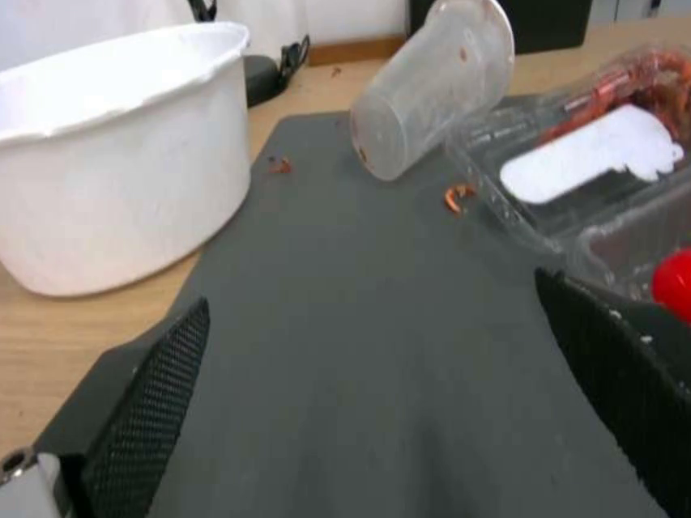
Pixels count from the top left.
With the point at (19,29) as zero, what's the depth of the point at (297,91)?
About -17.5 cm
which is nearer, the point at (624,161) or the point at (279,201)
The point at (624,161)
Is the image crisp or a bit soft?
It's a bit soft and blurry, though the scene is bright enough to make out.
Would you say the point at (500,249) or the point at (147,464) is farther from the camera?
The point at (500,249)
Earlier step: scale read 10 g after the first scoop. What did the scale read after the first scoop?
10 g
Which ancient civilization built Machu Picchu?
The Inca
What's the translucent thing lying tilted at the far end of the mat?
A plastic cup
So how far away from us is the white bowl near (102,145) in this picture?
About 20.9 cm
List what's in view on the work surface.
A white tub, a tipped translucent cup, clear plastic containers, a dark grey mat and some small orange-brown bits.
